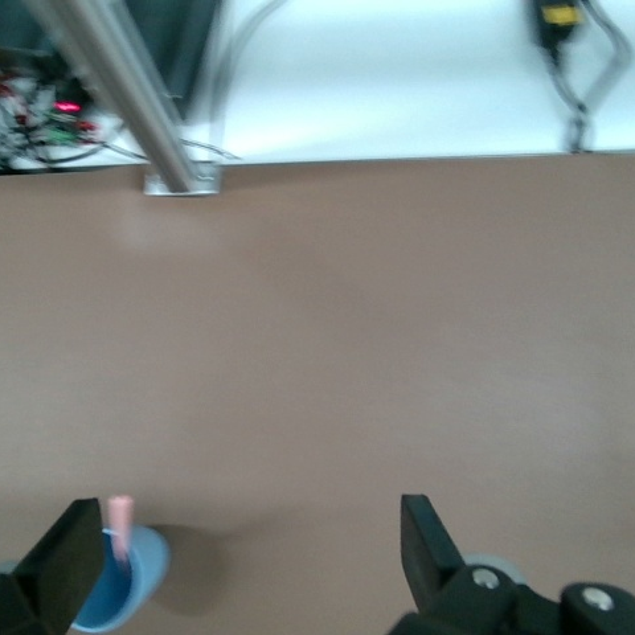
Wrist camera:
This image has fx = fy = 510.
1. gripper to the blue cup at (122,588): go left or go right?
left
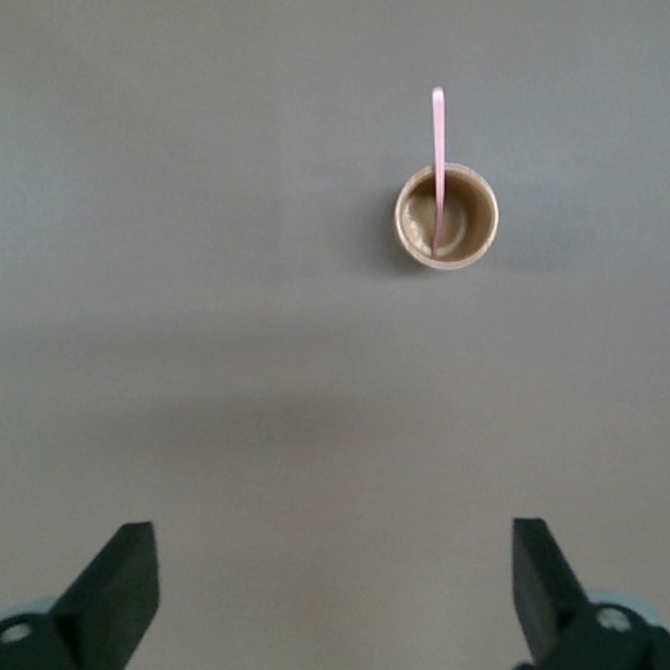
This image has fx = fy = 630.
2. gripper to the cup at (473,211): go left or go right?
right
